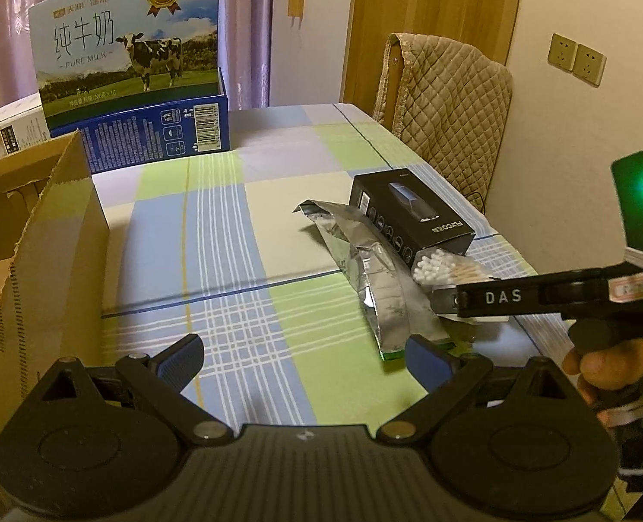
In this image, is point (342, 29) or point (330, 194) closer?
point (330, 194)

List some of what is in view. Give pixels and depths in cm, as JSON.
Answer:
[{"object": "blue milk carton box", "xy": [133, 72], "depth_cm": 32.7}, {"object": "quilted cover", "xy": [448, 111], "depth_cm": 68.5}, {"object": "silver foil bag", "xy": [370, 271], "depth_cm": 25.2}, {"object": "plaid tablecloth", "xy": [210, 245], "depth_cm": 32.4}, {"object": "black Flyco box", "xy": [413, 219], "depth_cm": 31.2}, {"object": "open cardboard box", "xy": [55, 245], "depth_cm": 16.6}]

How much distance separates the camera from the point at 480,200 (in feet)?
3.00

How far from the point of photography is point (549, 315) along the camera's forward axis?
0.952 feet

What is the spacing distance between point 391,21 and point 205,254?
2.070 feet

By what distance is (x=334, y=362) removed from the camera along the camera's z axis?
24.6cm

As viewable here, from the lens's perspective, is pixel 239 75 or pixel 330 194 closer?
pixel 330 194

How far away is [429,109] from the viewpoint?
0.66 m

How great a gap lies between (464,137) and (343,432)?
864mm

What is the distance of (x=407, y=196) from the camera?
0.34m

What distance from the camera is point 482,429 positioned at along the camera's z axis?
5.7 centimetres

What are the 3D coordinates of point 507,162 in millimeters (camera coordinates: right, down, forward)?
(555, -291, 814)

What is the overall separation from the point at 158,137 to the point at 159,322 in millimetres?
301

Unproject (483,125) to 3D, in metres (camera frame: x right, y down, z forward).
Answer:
(0.444, -0.366, 0.744)

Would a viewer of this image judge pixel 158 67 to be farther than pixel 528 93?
No

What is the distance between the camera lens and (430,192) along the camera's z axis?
352mm

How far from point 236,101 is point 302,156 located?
1.01m

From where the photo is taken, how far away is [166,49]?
1.063 feet
